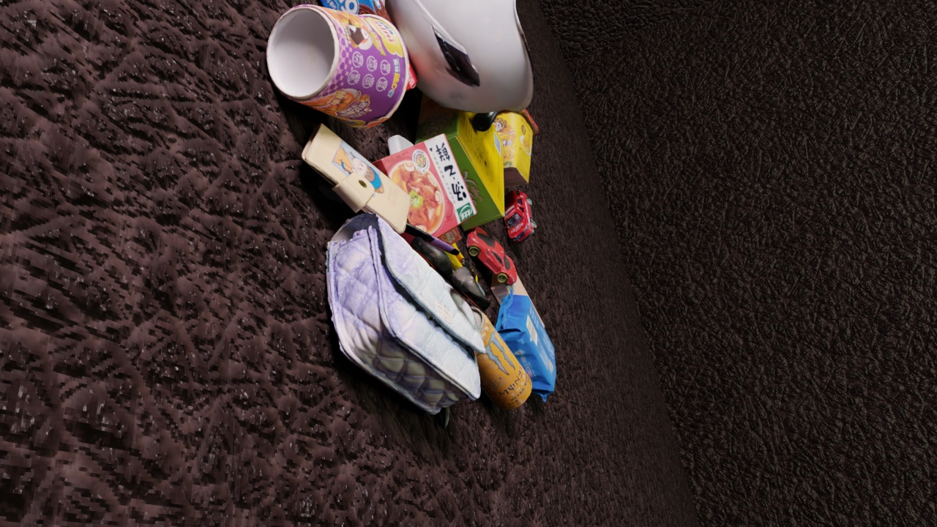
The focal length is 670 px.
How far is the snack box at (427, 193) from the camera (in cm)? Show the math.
Opposite edges: (393, 136), (456, 242)
True size across the view ≈ 14.0 cm
Size in the image = √((456 - 393)² + (242 - 136)²) = 123 px
Distance = focal length × true size / size in the image = 670 × 14.0 / 123 = 76.3 cm
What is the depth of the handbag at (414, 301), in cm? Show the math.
Opposite edges: (327, 245), (479, 397)
True size across the view ≈ 20.3 cm
Size in the image = √((479 - 327)² + (397 - 245)²) = 215 px
Distance = focal length × true size / size in the image = 670 × 20.3 / 215 = 63.3 cm
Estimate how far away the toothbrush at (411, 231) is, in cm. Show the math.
Opposite edges: (319, 185), (460, 249)
True size across the view ≈ 15.7 cm
Size in the image = √((460 - 319)² + (249 - 185)²) = 155 px
Distance = focal length × true size / size in the image = 670 × 15.7 / 155 = 67.9 cm
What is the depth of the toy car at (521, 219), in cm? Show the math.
Opposite edges: (512, 190), (523, 240)
True size across the view ≈ 9.3 cm
Size in the image = √((523 - 512)² + (240 - 190)²) = 51 px
Distance = focal length × true size / size in the image = 670 × 9.3 / 51 = 122.2 cm
